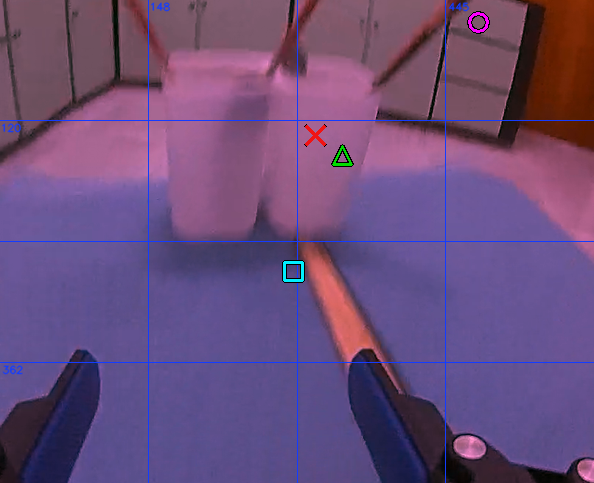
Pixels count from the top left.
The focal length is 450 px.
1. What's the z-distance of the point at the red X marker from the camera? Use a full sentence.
The point at the red X marker sits 300 millimeters from the camera.
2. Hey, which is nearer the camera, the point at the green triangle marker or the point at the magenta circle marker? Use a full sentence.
Between the point at the green triangle marker and the point at the magenta circle marker, the one that comes first in depth is the point at the green triangle marker.
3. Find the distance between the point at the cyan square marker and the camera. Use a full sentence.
In camera coordinates, the point at the cyan square marker has a depth of 313 millimeters.
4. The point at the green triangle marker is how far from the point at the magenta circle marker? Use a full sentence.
Between the point at the magenta circle marker and the point at the green triangle marker, the distance is 1960 millimeters.
